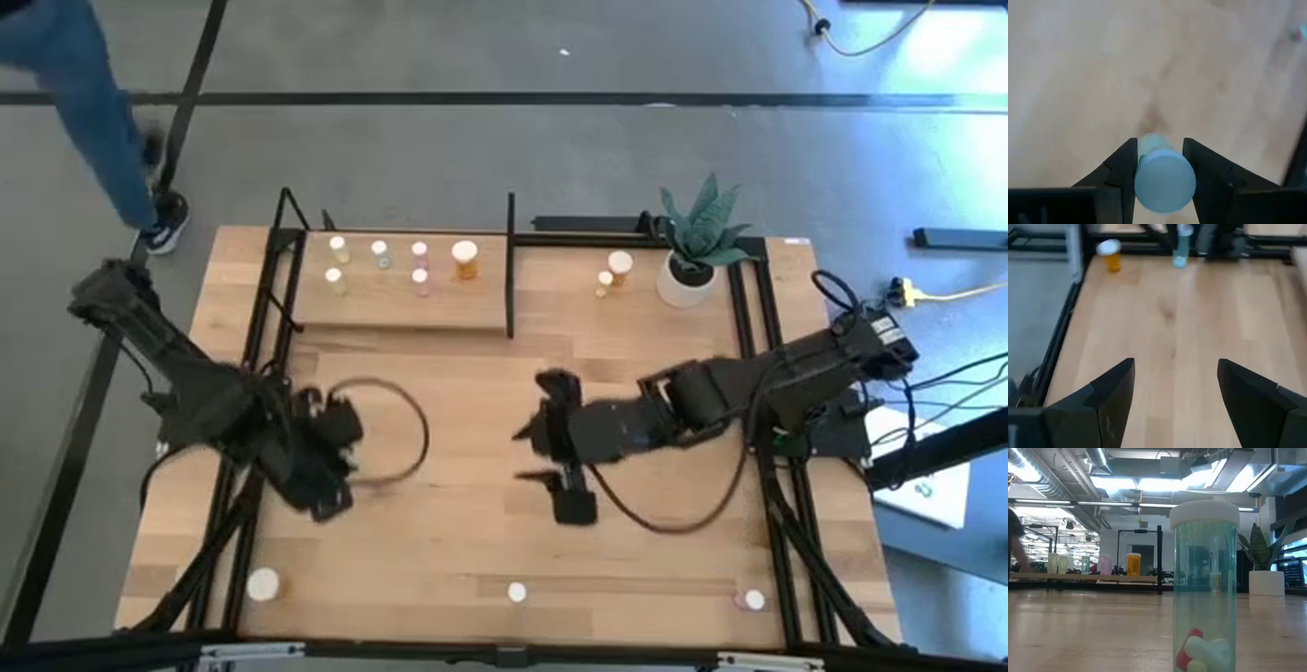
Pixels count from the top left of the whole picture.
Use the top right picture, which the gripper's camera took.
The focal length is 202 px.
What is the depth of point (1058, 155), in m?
0.270
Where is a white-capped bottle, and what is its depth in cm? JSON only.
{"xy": [1163, 180], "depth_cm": 8.3}
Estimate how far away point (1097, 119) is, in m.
0.278
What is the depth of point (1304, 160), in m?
0.309
